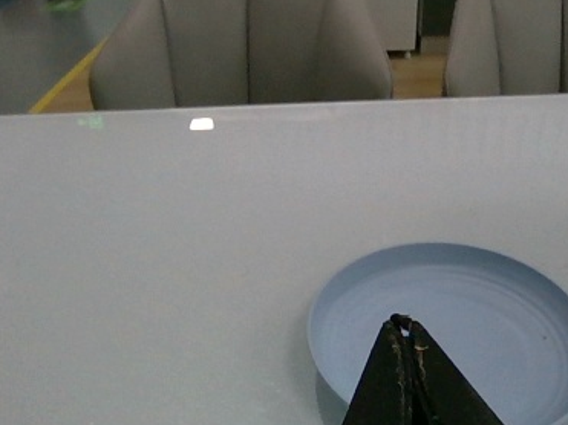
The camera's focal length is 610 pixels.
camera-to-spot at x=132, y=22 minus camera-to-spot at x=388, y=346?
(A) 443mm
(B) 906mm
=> B
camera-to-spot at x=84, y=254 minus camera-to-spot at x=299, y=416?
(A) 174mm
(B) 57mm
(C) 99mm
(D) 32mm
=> A
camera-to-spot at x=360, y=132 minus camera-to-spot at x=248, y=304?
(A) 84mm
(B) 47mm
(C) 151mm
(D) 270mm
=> D
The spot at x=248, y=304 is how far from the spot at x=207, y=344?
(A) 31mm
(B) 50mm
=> B
